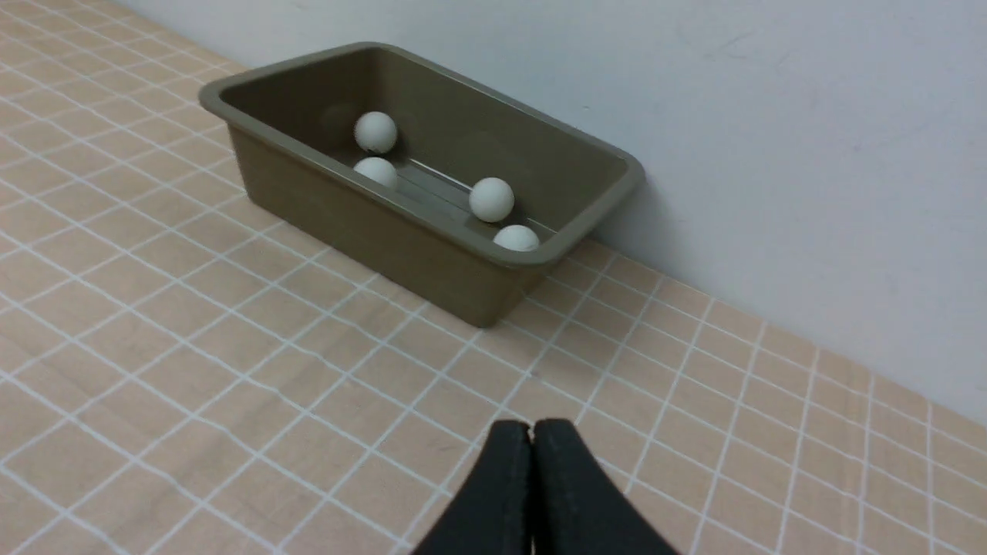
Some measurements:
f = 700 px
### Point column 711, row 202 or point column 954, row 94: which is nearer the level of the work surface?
Point column 711, row 202 is lower.

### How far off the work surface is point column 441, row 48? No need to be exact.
It's 11 cm up.

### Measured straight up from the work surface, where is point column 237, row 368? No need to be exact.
It's 0 cm up.

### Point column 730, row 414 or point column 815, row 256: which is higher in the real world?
Point column 815, row 256 is higher.

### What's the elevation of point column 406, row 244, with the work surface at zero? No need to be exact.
Its height is 5 cm.

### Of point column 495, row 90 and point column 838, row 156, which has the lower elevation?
Point column 495, row 90 is lower.

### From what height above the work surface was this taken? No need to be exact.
The camera is at 34 cm.

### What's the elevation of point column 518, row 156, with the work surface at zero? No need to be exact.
Its height is 6 cm.

